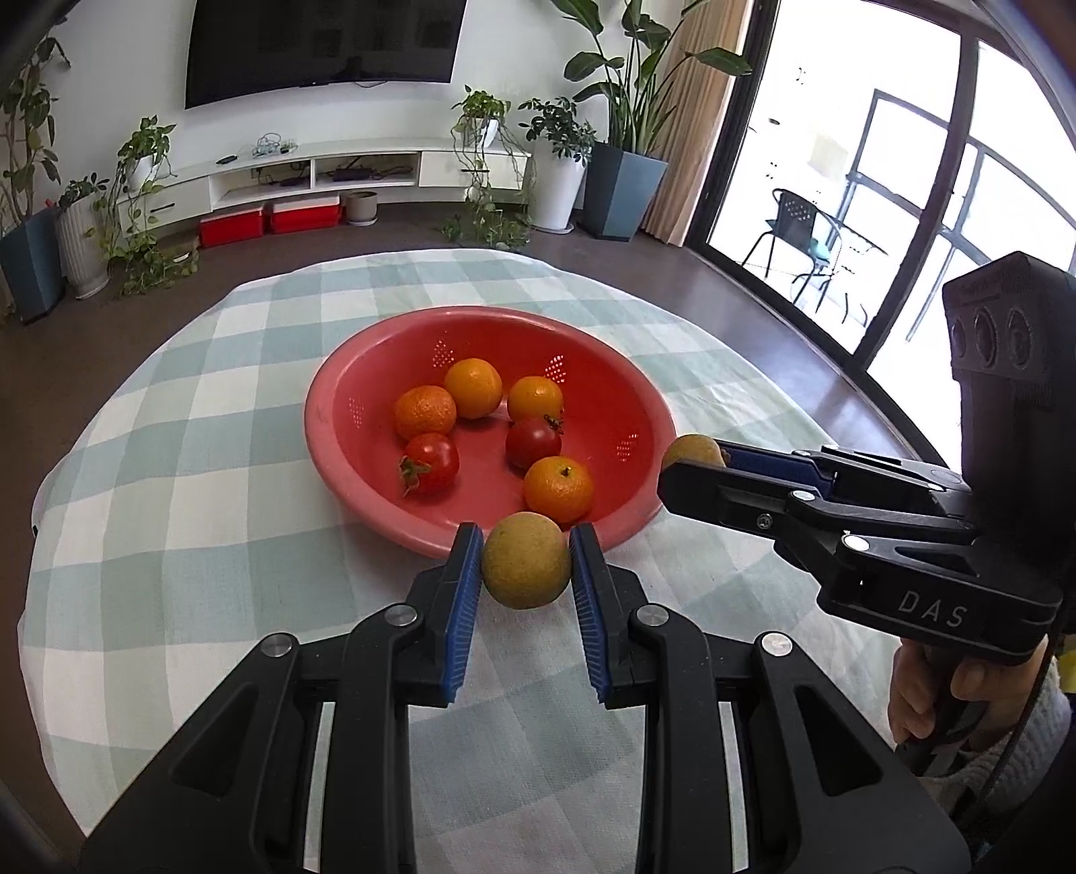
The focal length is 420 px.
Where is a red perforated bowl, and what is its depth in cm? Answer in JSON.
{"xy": [618, 423], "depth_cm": 25.3}
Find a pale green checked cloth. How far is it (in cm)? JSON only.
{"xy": [192, 535], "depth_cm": 16.8}
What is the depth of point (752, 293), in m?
2.16
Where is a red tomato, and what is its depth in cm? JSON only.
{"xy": [431, 459], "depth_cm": 21.3}
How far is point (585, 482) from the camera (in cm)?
21.8
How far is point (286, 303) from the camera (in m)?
0.34
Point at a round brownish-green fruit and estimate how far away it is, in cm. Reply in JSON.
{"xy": [524, 557], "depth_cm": 10.6}
